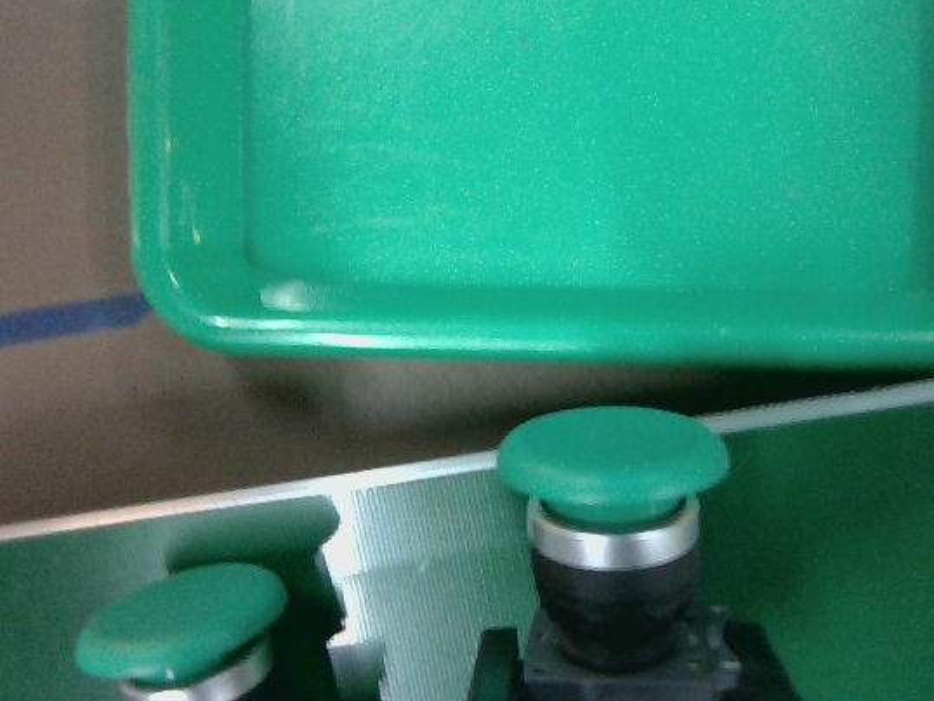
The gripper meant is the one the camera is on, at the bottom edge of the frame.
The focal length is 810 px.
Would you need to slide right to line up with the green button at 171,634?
no
